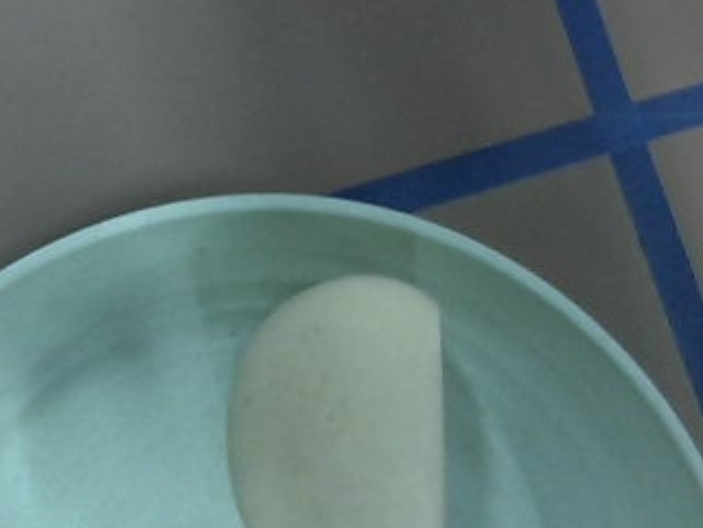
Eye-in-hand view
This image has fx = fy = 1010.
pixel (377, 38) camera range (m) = 0.239
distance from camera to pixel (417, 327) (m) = 0.196
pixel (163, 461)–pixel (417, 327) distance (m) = 0.066
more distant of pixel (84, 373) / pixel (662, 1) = pixel (662, 1)
